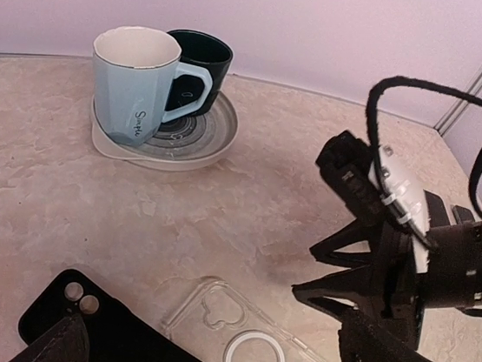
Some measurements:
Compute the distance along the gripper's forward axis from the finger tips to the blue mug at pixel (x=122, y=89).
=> Approx. 0.202 meters
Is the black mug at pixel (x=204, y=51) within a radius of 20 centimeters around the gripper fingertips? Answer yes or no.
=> No
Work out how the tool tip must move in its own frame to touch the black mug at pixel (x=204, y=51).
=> Left 0.005 meters, up 0.076 meters and forward 0.353 meters
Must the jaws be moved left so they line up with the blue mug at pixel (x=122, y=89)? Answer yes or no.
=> Yes
